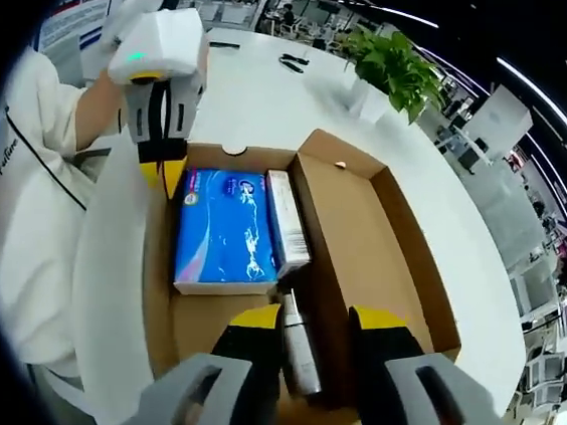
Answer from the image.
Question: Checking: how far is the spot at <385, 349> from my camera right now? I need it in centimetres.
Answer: 6.0 cm

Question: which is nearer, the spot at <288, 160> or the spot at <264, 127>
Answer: the spot at <288, 160>

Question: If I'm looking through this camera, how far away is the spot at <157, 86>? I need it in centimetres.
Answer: 14.6 cm

